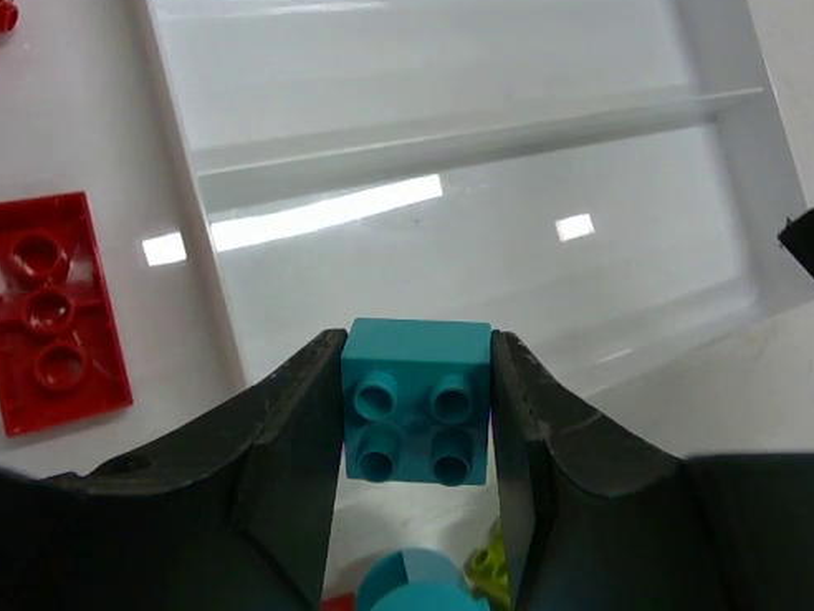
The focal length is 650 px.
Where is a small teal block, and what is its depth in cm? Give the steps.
Pixel: (414, 375)
Opposite edges: (411, 481), (417, 322)
Apparent size = √((417 − 411)² + (481 − 322)²) = 159 px
Actual size ≈ 3.4 cm
Depth = focal length × actual size / apparent size = 650 × 3.4 / 159 = 13.9 cm
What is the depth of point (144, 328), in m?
0.21
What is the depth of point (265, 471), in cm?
7.7
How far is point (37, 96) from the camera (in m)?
0.20
